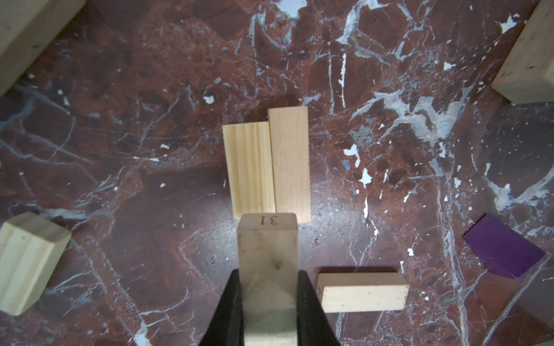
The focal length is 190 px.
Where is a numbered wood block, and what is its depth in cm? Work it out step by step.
Position in the image: (266, 232)
Endpoints: (239, 279), (297, 279)
Span in pixels = 297 - 239 = 58 px
True span ≈ 2.4 cm
Depth = focal length · true span / span in pixels = 190 · 2.4 / 58 = 7.9 cm
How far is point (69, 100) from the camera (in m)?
0.120
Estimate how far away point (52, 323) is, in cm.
15.1
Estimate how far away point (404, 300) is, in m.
0.167
